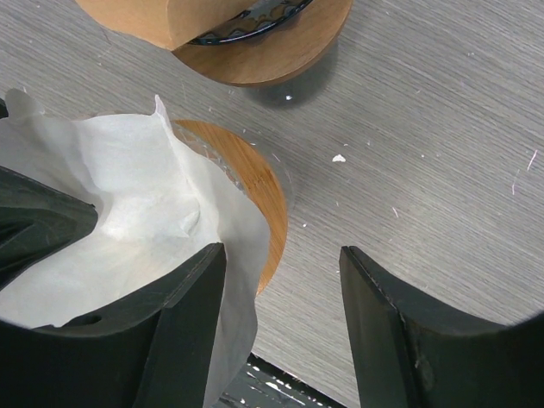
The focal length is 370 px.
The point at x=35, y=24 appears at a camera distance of 0.33 metres.
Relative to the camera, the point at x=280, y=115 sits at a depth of 0.31 metres.
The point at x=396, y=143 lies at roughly 0.30 metres from the camera.
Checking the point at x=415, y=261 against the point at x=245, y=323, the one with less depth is the point at x=245, y=323.
